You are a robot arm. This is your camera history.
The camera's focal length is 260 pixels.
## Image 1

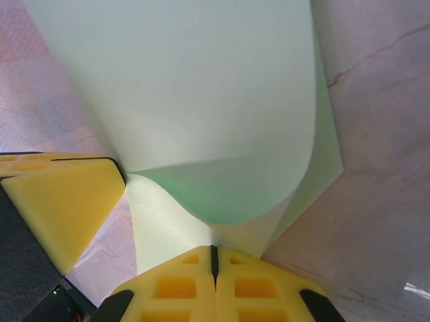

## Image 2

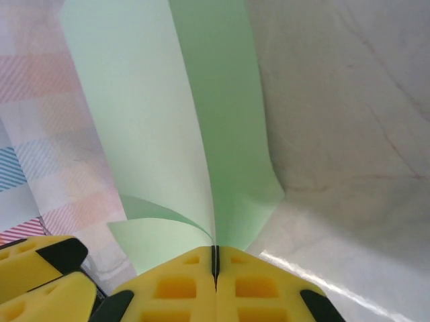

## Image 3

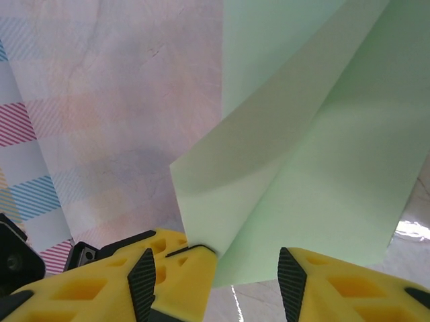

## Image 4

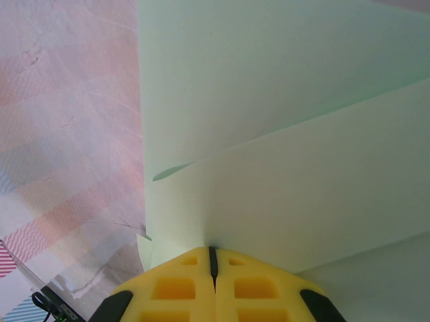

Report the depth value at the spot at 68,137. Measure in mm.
120 mm

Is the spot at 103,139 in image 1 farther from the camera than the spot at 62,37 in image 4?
yes

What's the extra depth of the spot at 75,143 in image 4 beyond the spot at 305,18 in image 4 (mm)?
75 mm

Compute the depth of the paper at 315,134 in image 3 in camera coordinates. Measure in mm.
114 mm

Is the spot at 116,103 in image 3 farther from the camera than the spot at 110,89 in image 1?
yes

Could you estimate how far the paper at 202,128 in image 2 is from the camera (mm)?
110 mm

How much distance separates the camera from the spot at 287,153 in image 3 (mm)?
121 mm

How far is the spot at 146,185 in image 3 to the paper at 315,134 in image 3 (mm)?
176 mm

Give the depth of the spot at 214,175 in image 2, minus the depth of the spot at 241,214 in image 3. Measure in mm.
-28 mm

